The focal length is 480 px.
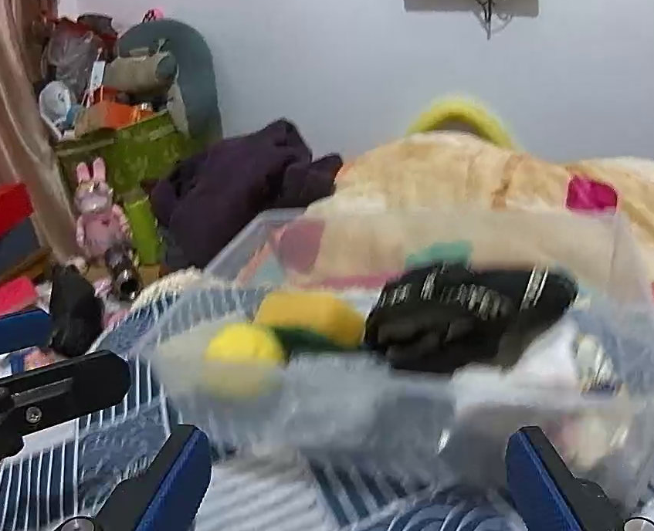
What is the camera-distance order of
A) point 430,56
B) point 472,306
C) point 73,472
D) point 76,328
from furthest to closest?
point 430,56 → point 76,328 → point 73,472 → point 472,306

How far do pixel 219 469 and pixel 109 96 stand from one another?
173.8 centimetres

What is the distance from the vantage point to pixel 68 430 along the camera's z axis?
0.993 feet

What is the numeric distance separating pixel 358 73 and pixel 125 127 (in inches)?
31.83

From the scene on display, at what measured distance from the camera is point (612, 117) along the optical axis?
126.4 cm

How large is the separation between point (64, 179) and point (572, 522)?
196.6cm

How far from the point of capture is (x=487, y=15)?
1283mm

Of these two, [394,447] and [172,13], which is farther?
[172,13]

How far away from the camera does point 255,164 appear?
790mm

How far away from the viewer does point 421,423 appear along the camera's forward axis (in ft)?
0.617

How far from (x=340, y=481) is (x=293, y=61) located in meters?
1.635

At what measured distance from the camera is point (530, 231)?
0.289 m

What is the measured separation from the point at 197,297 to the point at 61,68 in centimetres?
199.6

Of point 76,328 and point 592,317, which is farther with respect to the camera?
point 76,328

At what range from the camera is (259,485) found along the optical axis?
0.234 metres

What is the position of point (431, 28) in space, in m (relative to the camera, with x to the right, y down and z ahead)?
(0.320, -0.769, 1.379)

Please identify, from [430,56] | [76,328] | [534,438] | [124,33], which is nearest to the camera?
[534,438]

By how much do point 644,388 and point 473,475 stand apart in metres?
0.088

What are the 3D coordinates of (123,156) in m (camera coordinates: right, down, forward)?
(-0.692, -0.384, 1.502)

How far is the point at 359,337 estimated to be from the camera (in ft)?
0.940

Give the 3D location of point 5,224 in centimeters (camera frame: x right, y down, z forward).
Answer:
(-79.9, -12.4, 98.9)

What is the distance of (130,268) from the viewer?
99.3 cm
